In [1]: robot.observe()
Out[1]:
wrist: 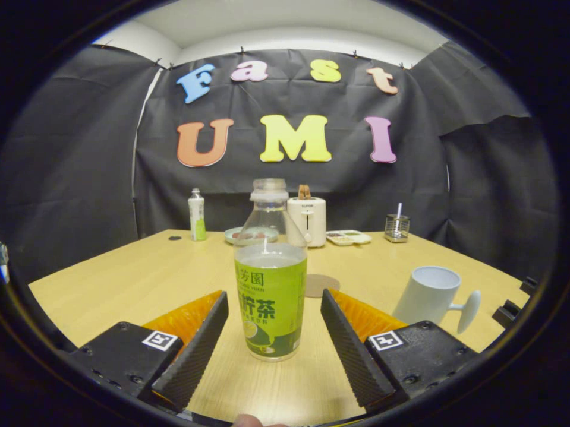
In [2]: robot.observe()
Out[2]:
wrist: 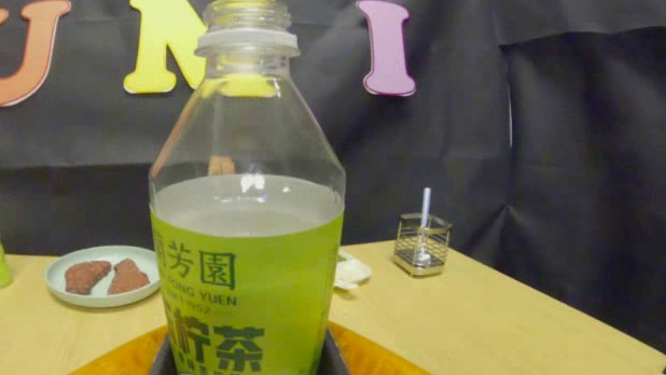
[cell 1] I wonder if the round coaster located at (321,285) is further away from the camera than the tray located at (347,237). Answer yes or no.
No.
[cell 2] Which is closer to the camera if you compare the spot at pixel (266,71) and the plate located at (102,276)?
The spot at pixel (266,71).
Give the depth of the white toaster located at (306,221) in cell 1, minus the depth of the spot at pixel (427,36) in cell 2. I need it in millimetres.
-281 millimetres.
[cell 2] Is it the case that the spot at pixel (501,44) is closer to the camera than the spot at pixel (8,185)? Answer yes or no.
No.
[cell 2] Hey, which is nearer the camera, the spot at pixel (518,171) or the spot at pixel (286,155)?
The spot at pixel (286,155).
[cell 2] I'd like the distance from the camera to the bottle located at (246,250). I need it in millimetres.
88 millimetres.
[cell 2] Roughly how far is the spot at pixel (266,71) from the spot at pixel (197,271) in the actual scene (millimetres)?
73 millimetres.
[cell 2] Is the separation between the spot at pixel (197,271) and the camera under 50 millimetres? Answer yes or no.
No.
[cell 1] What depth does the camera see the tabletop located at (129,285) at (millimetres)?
260 millimetres.
